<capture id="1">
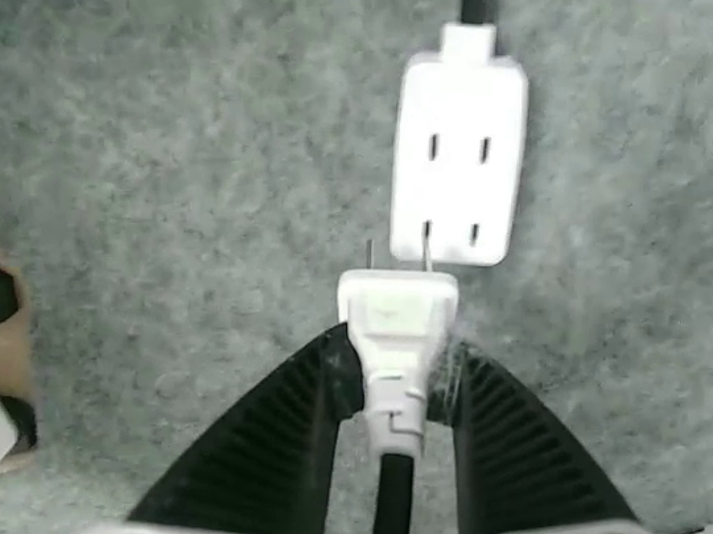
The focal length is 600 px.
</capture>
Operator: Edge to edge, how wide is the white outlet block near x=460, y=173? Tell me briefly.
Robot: The white outlet block near x=460, y=173: about 33 mm.
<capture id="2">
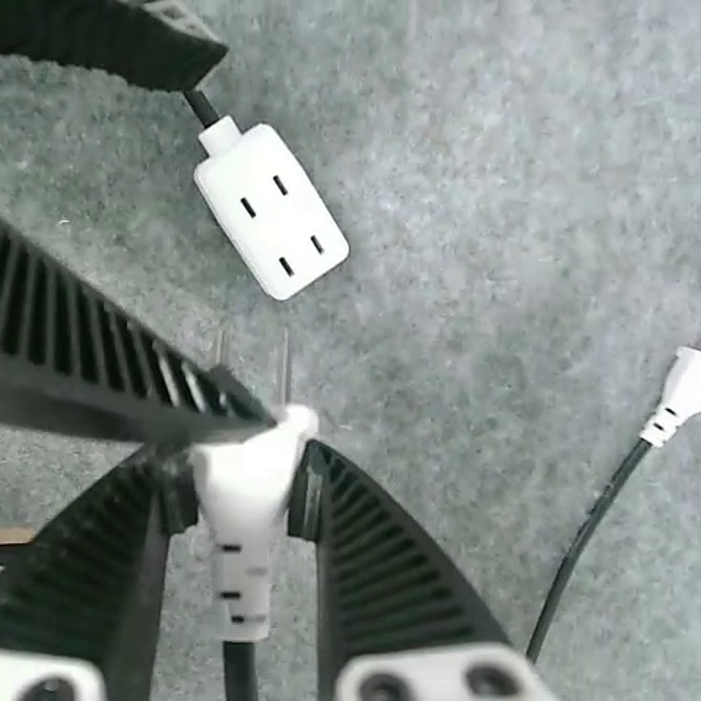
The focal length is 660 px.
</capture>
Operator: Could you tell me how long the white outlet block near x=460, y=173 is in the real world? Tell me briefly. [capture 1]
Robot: My estimate is 62 mm.
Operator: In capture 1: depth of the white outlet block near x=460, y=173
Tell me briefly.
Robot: Its depth is about 156 mm.
